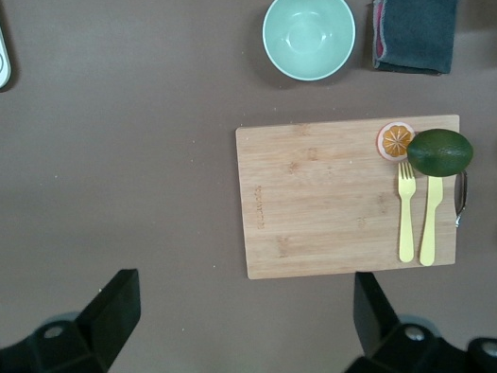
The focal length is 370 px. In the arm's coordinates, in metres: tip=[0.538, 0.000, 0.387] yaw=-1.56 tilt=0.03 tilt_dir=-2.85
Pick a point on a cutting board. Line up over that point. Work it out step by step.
Cutting board: pixel (321, 200)
Spot straight below the gripper: (262, 150)
Error right in the picture ~ 0.088 m
Error up in the picture ~ -0.079 m
Picture right, in the arm's axes = (cos(yaw), sin(yaw)) = (cos(-1.56), sin(-1.56)) = (0.011, -1.000)
Picture up, in the arm's axes = (-sin(yaw), cos(yaw)) = (1.000, 0.011)
Move = error right * picture right + error up * picture up = 0.088 * (0.011, -1.000) + (-0.079) * (1.000, 0.011) = (-0.078, -0.089) m
Target = tip + move = (0.538, 0.000) + (-0.078, -0.089) = (0.460, -0.089) m
Distance to move = sqrt((-0.078)**2 + (-0.089)**2) = 0.118 m
Lined up already (within 0.02 m)? 0.118 >= 0.02, so no
